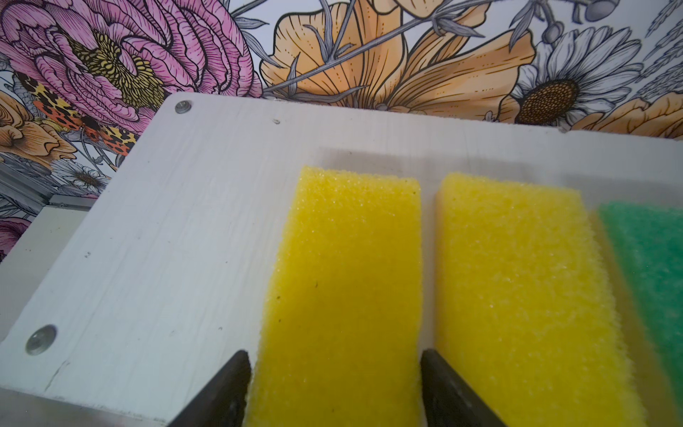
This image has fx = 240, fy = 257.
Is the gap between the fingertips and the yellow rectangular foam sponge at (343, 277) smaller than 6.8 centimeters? yes
